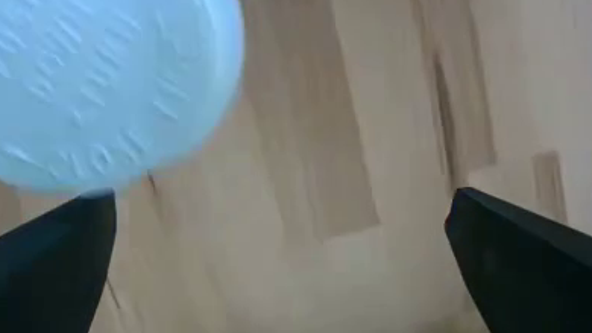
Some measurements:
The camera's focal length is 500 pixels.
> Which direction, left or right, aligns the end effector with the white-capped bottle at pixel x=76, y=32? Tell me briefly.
Left for the white-capped bottle at pixel x=76, y=32.
